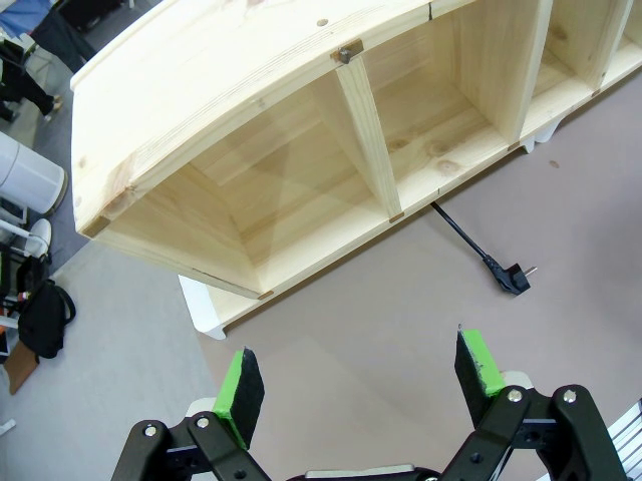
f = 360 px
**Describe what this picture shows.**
A black gripper with green-edged tips is in front of a pale wooden unit with open compartments, and a black cable with a plug lies on the floor beside it.

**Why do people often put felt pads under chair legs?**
The pads help keep the chair from scratching the floor and make it quieter to move.

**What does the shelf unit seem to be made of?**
Light, unpainted wood

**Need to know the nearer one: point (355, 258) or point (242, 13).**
point (242, 13)

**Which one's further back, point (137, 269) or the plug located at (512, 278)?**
point (137, 269)

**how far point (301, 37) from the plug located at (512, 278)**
14.6 inches

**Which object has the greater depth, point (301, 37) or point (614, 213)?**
point (614, 213)

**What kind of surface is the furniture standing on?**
It stands on a smooth, plain, brownish-grey floor.

